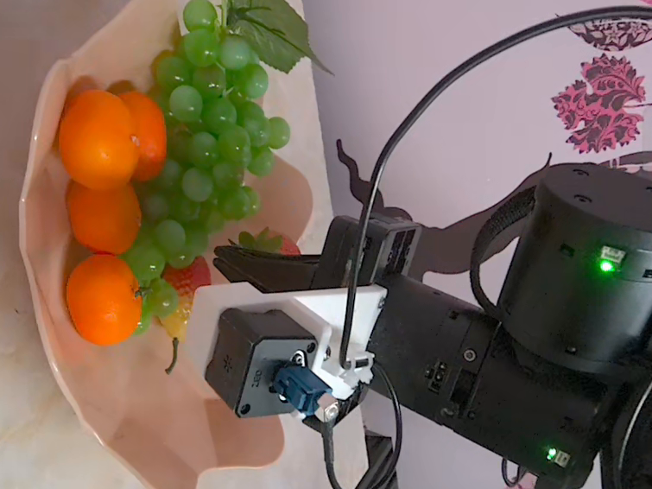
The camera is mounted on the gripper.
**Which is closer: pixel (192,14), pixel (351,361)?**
pixel (351,361)

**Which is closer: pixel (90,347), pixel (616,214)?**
pixel (616,214)

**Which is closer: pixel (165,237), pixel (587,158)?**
pixel (165,237)

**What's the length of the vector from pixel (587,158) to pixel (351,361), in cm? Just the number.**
46.5

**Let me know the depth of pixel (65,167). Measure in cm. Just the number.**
26.1

